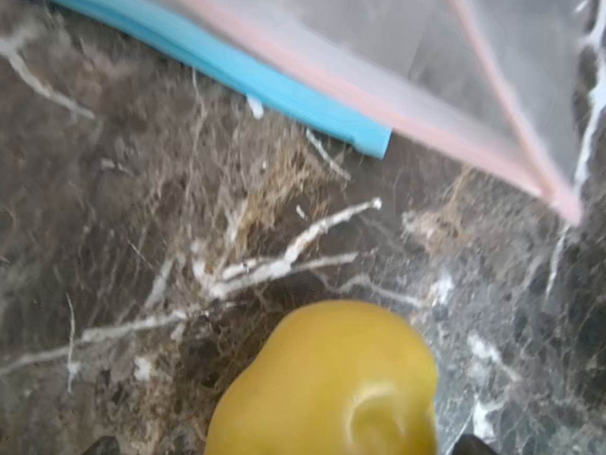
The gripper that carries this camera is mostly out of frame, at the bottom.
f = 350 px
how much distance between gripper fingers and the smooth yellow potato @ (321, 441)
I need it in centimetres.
1.0 cm
